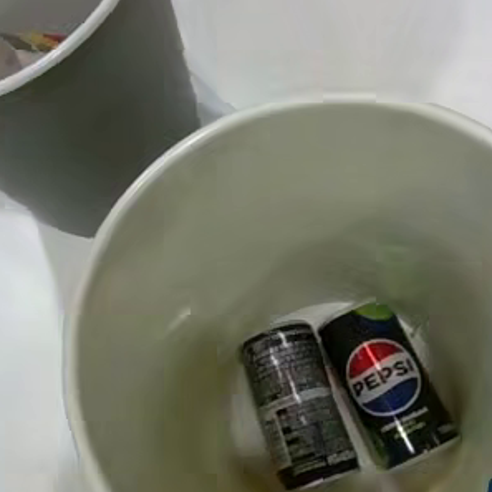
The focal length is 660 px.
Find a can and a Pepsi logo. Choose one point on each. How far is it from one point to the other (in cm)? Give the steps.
Can: at (302, 426), depth ≈ 38.8 cm
Pepsi logo: at (380, 378), depth ≈ 39.9 cm
Difference across the image ≈ 5.6 cm
Depth difference = 39.9 − 38.8 = 1.1 cm
Total distance = √(difference across the image² + depth difference²) = √(5.6² + 1.1²) = 5.7 cm
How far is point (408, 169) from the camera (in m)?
0.322
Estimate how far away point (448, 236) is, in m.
0.348
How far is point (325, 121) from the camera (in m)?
0.302
